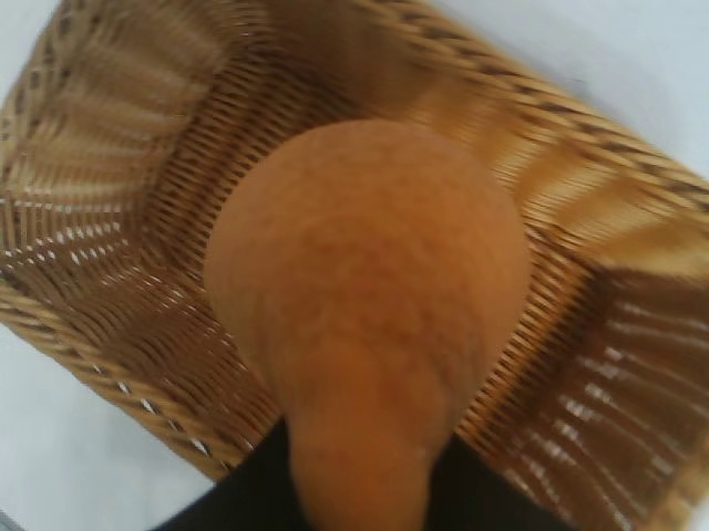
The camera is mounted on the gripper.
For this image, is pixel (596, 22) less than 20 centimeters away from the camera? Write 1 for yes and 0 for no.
0
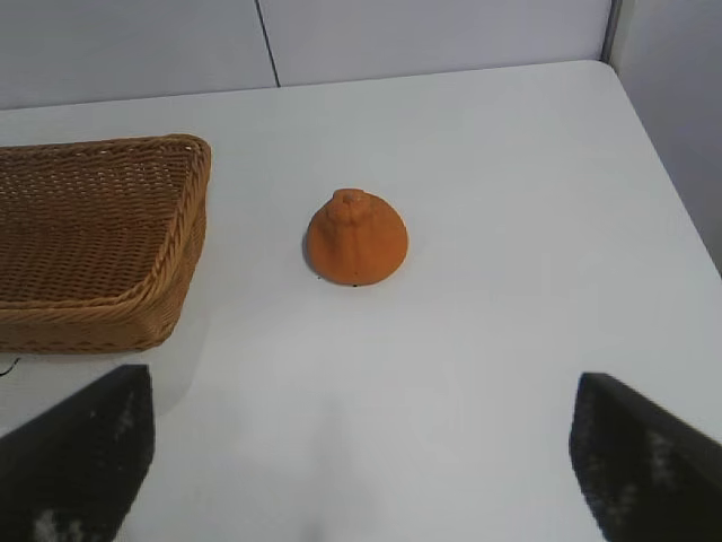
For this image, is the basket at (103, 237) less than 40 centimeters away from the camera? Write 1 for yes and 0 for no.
0
